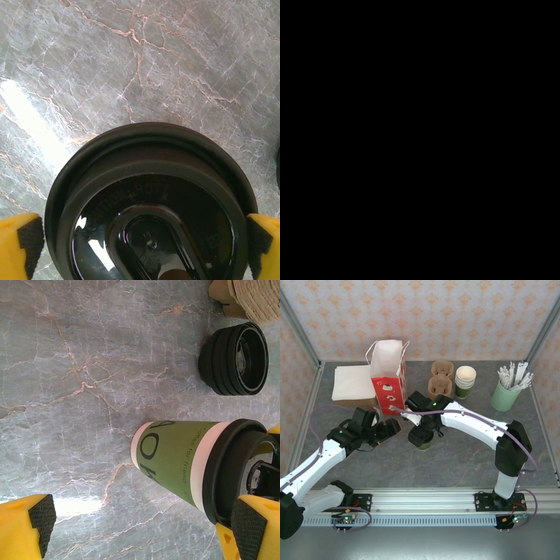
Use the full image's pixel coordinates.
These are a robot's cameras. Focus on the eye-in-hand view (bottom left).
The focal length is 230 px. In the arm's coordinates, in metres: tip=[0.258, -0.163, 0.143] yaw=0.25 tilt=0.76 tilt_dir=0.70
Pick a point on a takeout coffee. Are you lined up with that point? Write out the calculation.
Takeout coffee: pixel (173, 455)
Spot straight below the gripper: (43, 445)
Offset right in the picture ~ 0.081 m
Offset up in the picture ~ -0.009 m
Picture right, in the arm's axes = (cos(yaw), sin(yaw)) = (cos(0.25), sin(0.25)) = (0.969, 0.247)
Picture up, in the arm's axes = (-sin(yaw), cos(yaw)) = (-0.247, 0.969)
Move = offset right * picture right + offset up * picture up = 0.081 * (0.969, 0.247) + (-0.009) * (-0.247, 0.969) = (0.081, 0.011) m
Goal = tip + move = (0.258, -0.163) + (0.081, 0.011) = (0.339, -0.152) m
Distance to move = sqrt(0.081**2 + 0.011**2) = 0.082 m
Lined up (within 0.02 m)? 0.082 >= 0.02, so no
